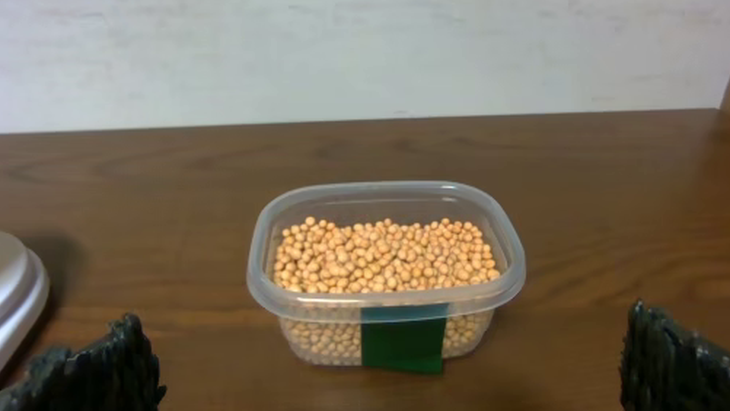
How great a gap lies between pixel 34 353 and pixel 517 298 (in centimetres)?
32.4

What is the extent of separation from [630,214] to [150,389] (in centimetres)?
43.4

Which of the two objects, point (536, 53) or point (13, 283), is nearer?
point (13, 283)

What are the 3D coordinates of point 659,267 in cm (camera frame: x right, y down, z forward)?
(23.0, 4.8, 36.2)

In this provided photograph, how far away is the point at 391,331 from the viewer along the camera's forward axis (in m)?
0.264

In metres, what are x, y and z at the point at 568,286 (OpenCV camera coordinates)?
(0.152, 0.060, 0.347)

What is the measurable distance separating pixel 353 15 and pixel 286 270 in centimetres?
37.0

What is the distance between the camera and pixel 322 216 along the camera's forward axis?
330mm

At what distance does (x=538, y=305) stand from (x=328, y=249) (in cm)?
15.5

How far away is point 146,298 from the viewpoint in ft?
1.141

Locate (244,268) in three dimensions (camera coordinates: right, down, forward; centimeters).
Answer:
(-9.4, 4.9, 37.2)

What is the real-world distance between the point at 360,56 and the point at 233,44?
0.150 m

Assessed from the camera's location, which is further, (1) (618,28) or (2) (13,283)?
(1) (618,28)

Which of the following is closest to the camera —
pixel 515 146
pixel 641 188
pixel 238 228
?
pixel 238 228

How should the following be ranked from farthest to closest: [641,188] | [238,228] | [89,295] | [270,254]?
[641,188], [238,228], [89,295], [270,254]

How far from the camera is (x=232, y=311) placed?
334 mm

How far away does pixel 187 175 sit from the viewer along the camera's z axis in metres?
0.501

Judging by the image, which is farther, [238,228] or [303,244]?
[238,228]

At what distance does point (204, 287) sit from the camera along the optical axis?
0.355m

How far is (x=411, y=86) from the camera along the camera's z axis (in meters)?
0.600

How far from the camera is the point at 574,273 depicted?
1.180 ft

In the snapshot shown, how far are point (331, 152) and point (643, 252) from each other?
32.5 cm

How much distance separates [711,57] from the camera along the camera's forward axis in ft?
2.014
